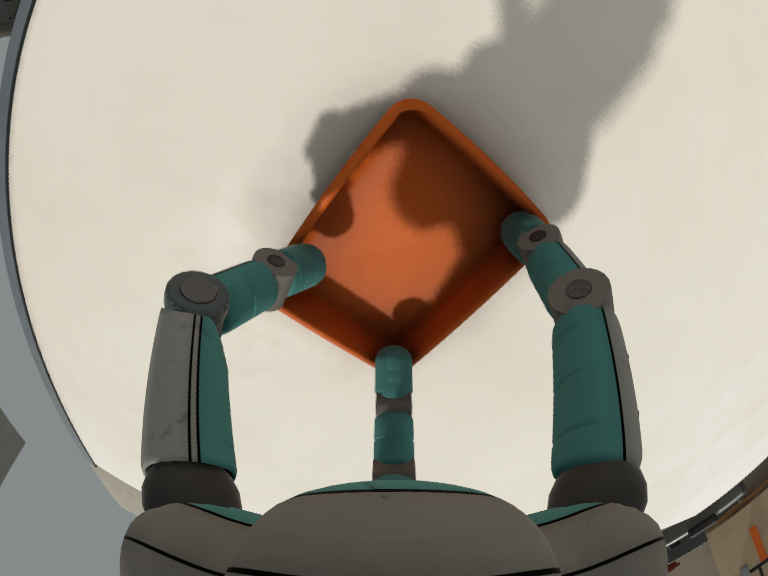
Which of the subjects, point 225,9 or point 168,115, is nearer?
point 225,9

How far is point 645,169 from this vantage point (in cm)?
15.2

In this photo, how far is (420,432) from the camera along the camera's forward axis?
0.28 m

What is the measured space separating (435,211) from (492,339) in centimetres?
10.8

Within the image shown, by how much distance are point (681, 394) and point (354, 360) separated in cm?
42.6

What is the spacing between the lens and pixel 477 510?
2.6 cm

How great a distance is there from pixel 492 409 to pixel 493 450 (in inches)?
3.16

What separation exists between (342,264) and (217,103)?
122 millimetres

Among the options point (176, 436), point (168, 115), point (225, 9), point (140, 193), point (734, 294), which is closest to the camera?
point (176, 436)

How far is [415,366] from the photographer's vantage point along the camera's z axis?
237mm

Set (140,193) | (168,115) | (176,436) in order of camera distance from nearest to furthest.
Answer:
(176,436) < (168,115) < (140,193)

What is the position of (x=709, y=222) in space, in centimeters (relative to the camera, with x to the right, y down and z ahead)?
(27.0, -5.4, 16.3)

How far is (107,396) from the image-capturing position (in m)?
0.30

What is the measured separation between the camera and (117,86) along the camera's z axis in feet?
0.42

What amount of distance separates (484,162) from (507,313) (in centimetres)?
11.8

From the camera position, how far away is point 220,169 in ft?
0.53

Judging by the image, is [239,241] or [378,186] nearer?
[378,186]

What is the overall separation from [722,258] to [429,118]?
0.31 metres

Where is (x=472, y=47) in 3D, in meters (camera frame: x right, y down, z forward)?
(0.045, -0.123, 0.128)

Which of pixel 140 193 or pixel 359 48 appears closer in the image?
pixel 359 48

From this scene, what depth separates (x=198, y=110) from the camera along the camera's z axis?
14.4cm

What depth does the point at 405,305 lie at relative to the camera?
20.3 centimetres

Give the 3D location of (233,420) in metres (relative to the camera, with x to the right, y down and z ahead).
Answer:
(-0.156, 0.137, 0.288)
